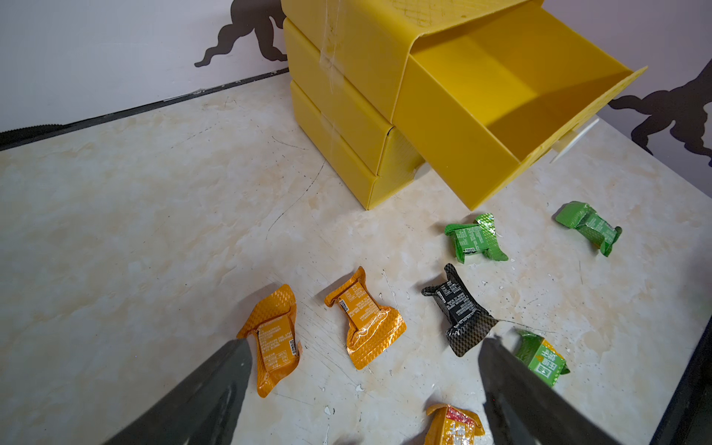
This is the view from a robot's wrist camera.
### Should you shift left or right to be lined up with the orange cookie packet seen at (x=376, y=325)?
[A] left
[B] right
B

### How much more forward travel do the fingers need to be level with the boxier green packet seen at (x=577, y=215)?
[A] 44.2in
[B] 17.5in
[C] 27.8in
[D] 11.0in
D

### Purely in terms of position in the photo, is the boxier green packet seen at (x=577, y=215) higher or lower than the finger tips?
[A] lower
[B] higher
B

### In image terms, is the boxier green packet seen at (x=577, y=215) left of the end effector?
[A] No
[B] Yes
A

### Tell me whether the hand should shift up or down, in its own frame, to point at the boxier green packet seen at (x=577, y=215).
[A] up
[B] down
B

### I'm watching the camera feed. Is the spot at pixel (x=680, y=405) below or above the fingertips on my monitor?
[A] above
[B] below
B

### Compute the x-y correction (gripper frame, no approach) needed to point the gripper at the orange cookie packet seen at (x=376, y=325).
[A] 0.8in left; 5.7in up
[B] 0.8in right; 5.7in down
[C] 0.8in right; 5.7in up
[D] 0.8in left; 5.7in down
B

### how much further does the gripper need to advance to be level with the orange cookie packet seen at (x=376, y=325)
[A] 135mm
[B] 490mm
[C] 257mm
A

